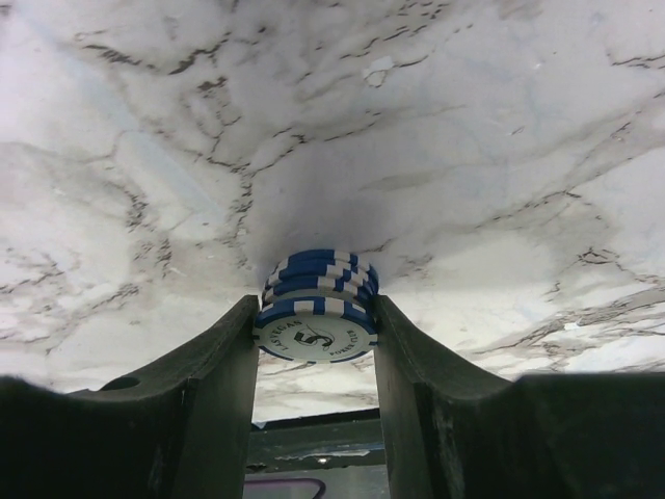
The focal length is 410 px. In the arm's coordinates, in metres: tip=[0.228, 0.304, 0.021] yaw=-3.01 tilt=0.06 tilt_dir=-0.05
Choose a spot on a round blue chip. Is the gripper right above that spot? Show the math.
Round blue chip: pixel (315, 327)
Where the gripper would land: (318, 305)
Gap right in the picture: about 0.001 m
Gap up in the picture: about 0.015 m (measured parallel to the ground, though from here the point appears below the landing spot)
Picture right, in the arm's axes = (cos(yaw), sin(yaw)) = (cos(-3.01), sin(-3.01)) = (-0.991, -0.131)
Picture up, in the arm's axes = (-sin(yaw), cos(yaw)) = (0.131, -0.991)
Move = gap right * picture right + gap up * picture up = 0.001 * (-0.991, -0.131) + 0.015 * (0.131, -0.991) = (0.001, -0.015) m
New position = tip + move = (0.228, 0.304) + (0.001, -0.015) = (0.229, 0.289) m
Length of the move = sqrt(0.001^2 + (-0.015)^2) = 0.015 m
Lined up (within 0.02 m)? 0.015 < 0.02, so yes
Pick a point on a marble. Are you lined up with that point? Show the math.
Marble: pixel (470, 145)
Where the gripper would land: (318, 305)
Gap right in the picture: about 0.041 m
Gap up in the picture: about 0.064 m
Picture right, in the arm's axes = (cos(yaw), sin(yaw)) = (cos(-3.01), sin(-3.01)) = (-0.991, -0.131)
Picture up, in the arm's axes = (-sin(yaw), cos(yaw)) = (0.131, -0.991)
Move = gap right * picture right + gap up * picture up = 0.041 * (-0.991, -0.131) + 0.064 * (0.131, -0.991) = (-0.032, -0.069) m
New position = tip + move = (0.228, 0.304) + (-0.032, -0.069) = (0.196, 0.235) m
Length of the move = sqrt((-0.032)^2 + (-0.069)^2) = 0.076 m
Lined up (within 0.02 m)? 0.076 >= 0.02, so no
